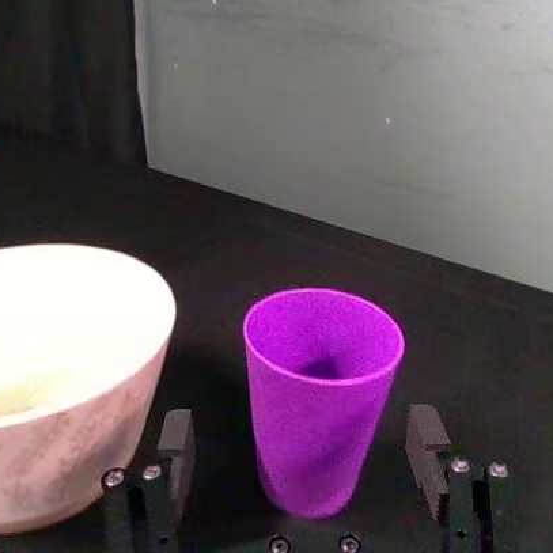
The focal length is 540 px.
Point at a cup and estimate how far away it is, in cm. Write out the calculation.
Position in the image: (324, 348)
Opposite edges: (267, 494), (340, 292)
Apparent size = √((340 − 267)² + (494 − 292)²) = 215 px
Physical size ≈ 9.6 cm
Distance from the camera = focal length × physical size ÷ apparent size = 540 × 9.6 ÷ 215 = 24.1 cm
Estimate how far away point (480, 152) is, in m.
0.699
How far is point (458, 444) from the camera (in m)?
0.281
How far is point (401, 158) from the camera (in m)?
0.762
